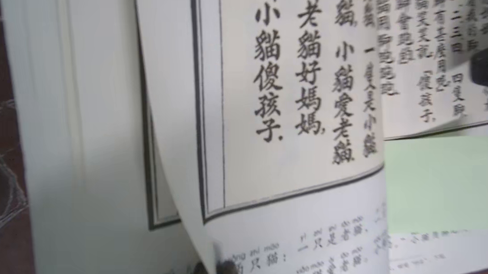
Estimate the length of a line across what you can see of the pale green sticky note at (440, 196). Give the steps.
True span ≈ 5.7 cm
Edges: (439, 136), (441, 230)
Span in the image = sqrt((441 - 439)^2 + (230 - 136)^2) = 94 px
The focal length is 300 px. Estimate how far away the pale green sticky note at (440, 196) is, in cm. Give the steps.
Depth = focal length * true span / span in the image = 300 * 5.7 / 94 = 18.2 cm
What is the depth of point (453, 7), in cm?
17.6
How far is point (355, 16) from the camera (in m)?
0.141
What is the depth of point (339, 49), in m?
0.133
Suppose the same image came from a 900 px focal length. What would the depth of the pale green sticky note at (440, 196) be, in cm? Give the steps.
Depth = focal length * true span / span in the image = 900 * 5.7 / 94 = 54.6 cm
